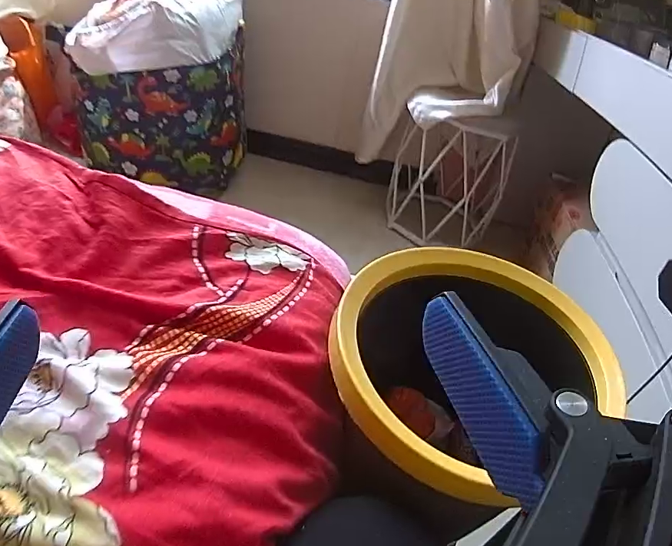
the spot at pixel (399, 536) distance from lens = 260mm
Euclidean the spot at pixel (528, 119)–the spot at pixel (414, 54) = 452mm
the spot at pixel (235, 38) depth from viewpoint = 1175mm
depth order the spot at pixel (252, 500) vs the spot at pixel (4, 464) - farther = the spot at pixel (252, 500)
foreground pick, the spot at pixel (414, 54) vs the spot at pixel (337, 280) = the spot at pixel (337, 280)
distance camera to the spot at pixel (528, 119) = 1403mm
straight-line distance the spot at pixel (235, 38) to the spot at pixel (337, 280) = 1005mm
